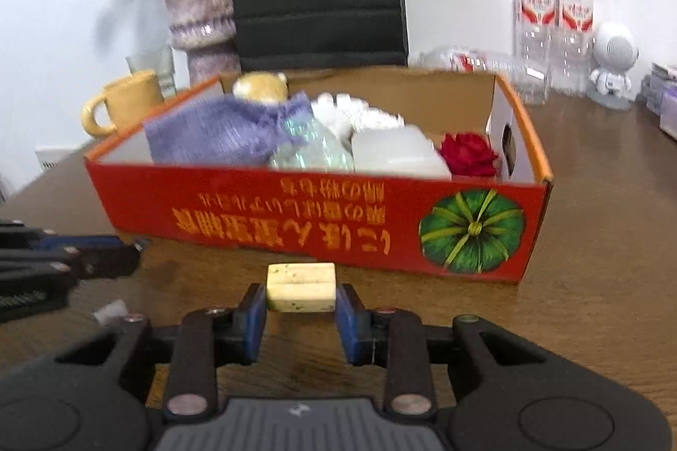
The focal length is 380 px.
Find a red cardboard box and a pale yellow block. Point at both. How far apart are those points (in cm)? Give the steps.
Red cardboard box: pixel (469, 227), depth ≈ 18.7 cm
Pale yellow block: pixel (296, 287), depth ≈ 14.6 cm
Difference across the image ≈ 9.3 cm
Depth difference = 18.7 − 14.6 = 4.1 cm
Distance = √(difference across the image² + depth difference²) = √(9.3² + 4.1²) = 10.2 cm
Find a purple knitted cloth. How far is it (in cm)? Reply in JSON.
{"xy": [230, 131], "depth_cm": 27.4}
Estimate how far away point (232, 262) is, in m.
0.255
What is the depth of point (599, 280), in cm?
18.4
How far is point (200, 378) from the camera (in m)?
0.064
